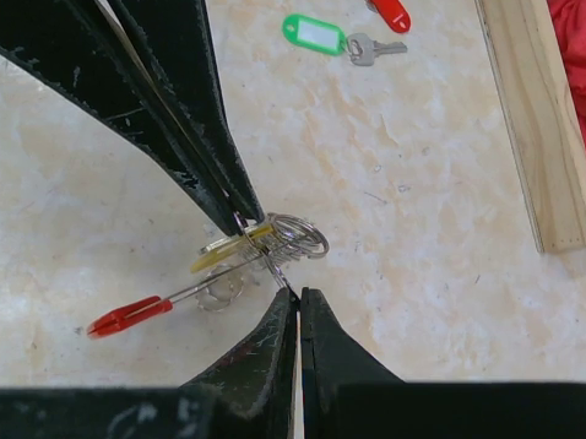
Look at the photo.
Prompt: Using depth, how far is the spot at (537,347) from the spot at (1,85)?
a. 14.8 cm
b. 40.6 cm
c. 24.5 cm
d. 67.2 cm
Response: b. 40.6 cm

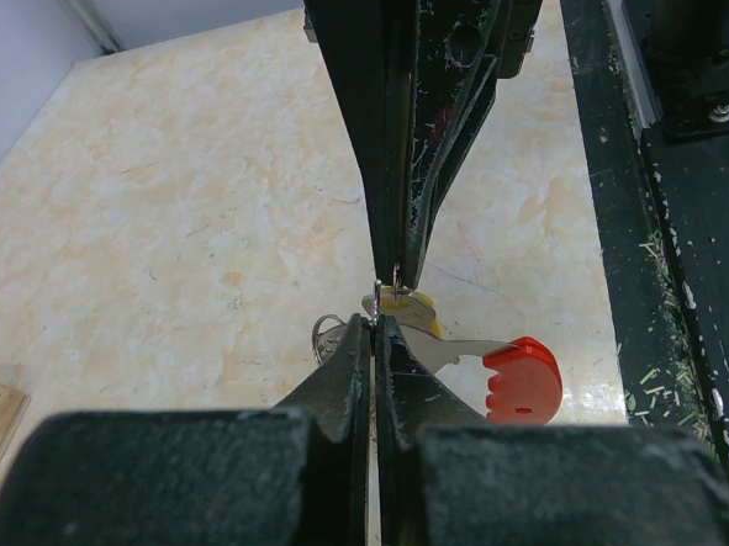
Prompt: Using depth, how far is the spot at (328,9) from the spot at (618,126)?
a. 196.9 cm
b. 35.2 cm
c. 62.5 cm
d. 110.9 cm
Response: b. 35.2 cm

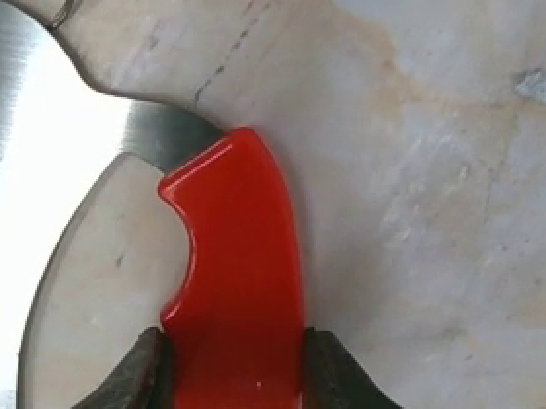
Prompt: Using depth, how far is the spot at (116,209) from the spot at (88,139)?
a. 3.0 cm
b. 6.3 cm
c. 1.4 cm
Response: c. 1.4 cm

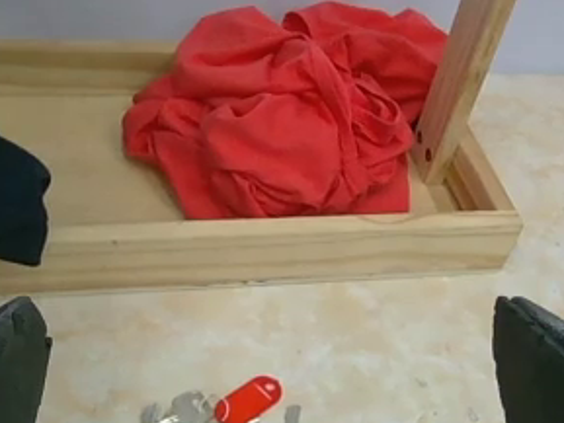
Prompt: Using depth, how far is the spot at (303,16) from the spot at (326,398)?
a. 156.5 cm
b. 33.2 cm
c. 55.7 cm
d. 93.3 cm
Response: b. 33.2 cm

